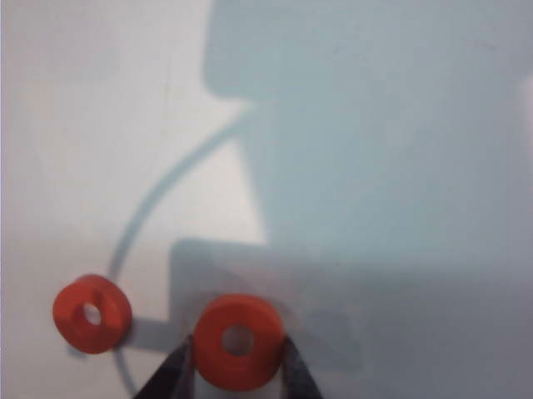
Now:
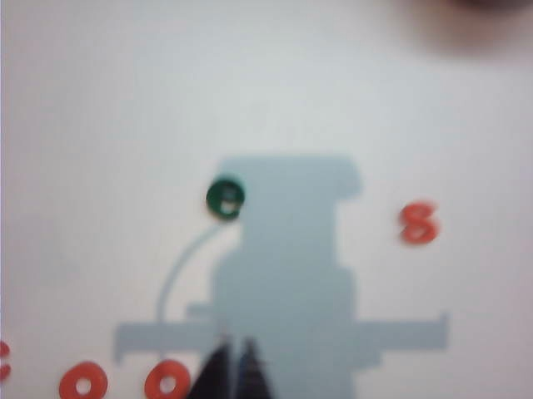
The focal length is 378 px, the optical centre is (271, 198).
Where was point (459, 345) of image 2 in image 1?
out of view
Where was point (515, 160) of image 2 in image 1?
out of view
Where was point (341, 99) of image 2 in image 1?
out of view
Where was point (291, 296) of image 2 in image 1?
[496, 147]
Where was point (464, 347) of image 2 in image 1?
out of view
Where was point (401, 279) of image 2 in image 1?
out of view
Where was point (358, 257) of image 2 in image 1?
out of view
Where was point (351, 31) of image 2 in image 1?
out of view
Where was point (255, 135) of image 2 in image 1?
out of view
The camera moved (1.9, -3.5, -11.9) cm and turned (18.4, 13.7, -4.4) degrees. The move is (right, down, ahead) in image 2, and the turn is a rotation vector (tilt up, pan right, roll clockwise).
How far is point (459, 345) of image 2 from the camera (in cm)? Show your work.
Match in image 1: out of view, so can't triangulate
Depth: about 22.0 cm
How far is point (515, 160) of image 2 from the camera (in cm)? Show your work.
Match in image 1: out of view, so can't triangulate
Depth: about 23.0 cm
